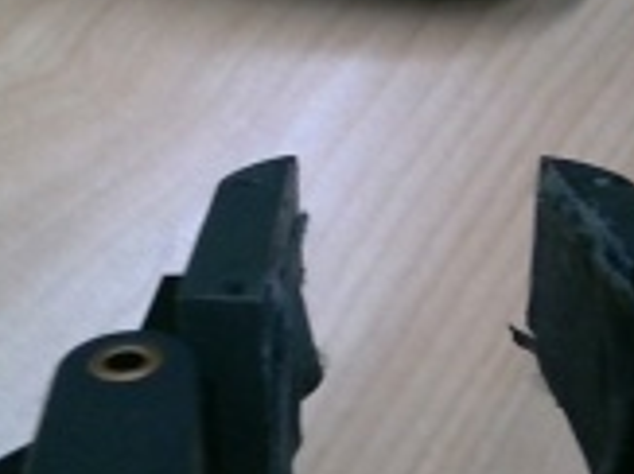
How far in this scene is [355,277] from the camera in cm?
18.3

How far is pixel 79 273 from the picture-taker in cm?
17.2

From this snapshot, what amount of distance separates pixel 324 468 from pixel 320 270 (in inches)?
1.64

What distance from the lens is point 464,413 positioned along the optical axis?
174 mm

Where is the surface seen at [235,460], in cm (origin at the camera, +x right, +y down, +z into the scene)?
(-0.8, 2.1, 8.0)

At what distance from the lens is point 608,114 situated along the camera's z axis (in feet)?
0.710

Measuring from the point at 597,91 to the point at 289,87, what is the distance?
82 mm

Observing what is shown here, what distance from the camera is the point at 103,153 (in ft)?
0.606

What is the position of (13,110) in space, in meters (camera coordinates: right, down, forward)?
(-0.066, -0.028, 0.185)

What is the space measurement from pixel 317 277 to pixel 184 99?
5.3 cm

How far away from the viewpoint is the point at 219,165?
0.189 m

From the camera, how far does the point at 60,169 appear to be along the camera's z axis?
0.181m

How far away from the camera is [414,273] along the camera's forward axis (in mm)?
186

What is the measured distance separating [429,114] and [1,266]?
0.103 m

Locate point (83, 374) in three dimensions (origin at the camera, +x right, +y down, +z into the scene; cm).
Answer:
(-2.0, 1.2, 7.2)

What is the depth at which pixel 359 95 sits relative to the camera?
0.204 metres

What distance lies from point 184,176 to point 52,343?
0.046m

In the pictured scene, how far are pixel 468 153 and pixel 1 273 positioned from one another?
0.108 meters
